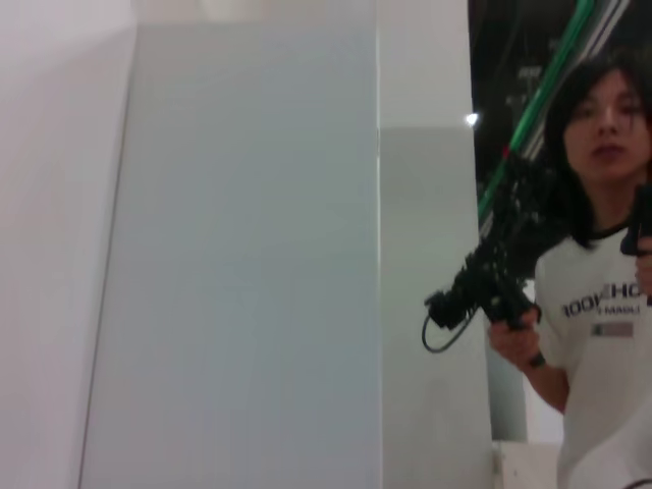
Query: Can you tell me which is farther away, pixel (184, 40) or pixel (67, 247)?
[a] pixel (184, 40)
[b] pixel (67, 247)
Result: a
Query: Report the depth value at pixel (432, 206).
[a] 203 cm
[b] 55 cm
[c] 85 cm
[d] 131 cm
Result: a
Query: Camera distance of pixel (328, 473)?
[a] 168 cm
[b] 80 cm
[c] 116 cm
Result: b
Query: Looking at this photo, what's the depth of pixel (415, 434)?
[a] 343 cm
[b] 179 cm
Result: b
Query: Where along the depth axis is pixel (532, 21), counting from the camera?
[a] 945 cm
[b] 443 cm
Result: b
Query: Pixel (347, 214): more than 220 cm from the lens or not?
[a] Yes
[b] No
Result: b
